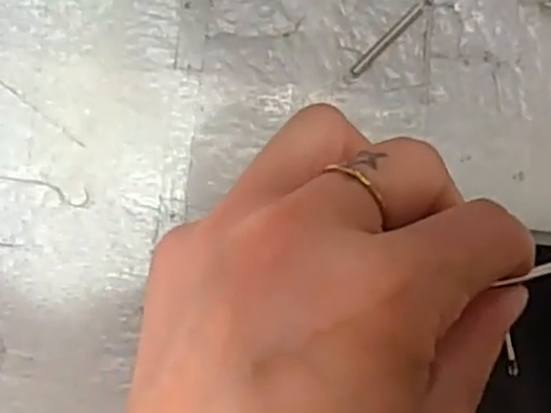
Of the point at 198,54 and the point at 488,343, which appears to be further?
the point at 198,54

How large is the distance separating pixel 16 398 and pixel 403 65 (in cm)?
15.9

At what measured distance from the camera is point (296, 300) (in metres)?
0.15

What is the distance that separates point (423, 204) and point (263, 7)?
0.10m

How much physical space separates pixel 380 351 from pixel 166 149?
0.12 metres

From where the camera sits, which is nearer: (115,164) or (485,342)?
(485,342)

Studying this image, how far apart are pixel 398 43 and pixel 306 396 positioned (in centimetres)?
13.5

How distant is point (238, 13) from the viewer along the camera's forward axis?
9.52 inches

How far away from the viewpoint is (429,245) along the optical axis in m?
0.15

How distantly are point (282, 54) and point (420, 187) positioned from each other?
0.09 metres

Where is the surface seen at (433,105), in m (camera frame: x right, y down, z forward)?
(0.051, -0.032, 0.242)

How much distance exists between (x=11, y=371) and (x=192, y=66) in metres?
0.11

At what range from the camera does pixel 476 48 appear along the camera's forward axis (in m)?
0.24

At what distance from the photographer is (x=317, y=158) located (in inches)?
7.21

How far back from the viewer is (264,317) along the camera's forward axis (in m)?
0.15

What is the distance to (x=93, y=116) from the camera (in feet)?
0.79

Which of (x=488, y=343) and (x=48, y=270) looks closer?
(x=488, y=343)

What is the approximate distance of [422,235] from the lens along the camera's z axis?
0.15 m

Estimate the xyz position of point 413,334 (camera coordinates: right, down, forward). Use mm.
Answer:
(26, 24, 146)

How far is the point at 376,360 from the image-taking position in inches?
5.69

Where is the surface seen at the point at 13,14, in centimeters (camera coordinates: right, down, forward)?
(-8.2, -6.1, 23.9)
